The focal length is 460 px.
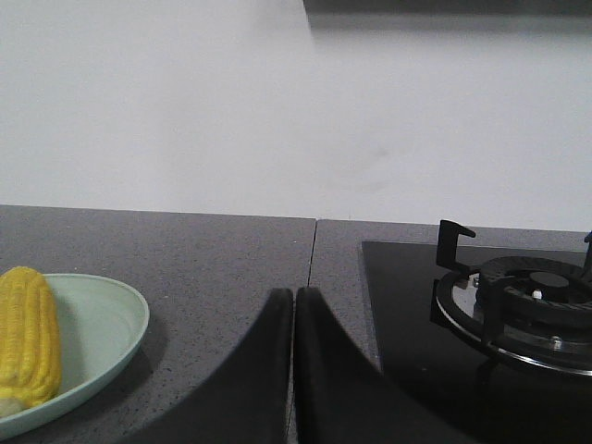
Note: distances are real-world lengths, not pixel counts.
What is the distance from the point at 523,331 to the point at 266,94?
435 millimetres

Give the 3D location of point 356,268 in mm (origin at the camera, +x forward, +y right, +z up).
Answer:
(484, 64, -63)

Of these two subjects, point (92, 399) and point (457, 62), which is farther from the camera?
point (457, 62)

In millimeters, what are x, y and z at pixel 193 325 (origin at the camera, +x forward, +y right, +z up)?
(367, -81, -93)

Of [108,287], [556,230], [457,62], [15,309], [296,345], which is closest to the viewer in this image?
[296,345]

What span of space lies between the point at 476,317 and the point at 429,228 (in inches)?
11.39

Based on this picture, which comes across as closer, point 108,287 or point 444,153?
point 108,287

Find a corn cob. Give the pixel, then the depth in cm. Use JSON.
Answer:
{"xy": [29, 337], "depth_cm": 29.3}

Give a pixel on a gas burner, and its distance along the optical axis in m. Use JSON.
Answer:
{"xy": [527, 300], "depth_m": 0.342}

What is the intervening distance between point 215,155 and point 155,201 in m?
0.112

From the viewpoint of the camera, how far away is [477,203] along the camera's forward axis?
0.643m

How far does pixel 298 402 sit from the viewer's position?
0.288 ft

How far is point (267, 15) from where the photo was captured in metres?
0.604

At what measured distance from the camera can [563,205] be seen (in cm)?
63.4

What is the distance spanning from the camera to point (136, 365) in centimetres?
32.2

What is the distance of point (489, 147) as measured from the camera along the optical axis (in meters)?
0.622

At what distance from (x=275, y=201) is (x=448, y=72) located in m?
0.289

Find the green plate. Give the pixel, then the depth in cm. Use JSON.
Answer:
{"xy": [103, 319], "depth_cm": 35.3}

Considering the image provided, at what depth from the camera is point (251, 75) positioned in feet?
2.056

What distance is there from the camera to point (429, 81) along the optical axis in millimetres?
606

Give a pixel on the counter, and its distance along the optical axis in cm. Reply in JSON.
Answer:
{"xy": [313, 251], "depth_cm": 52.4}
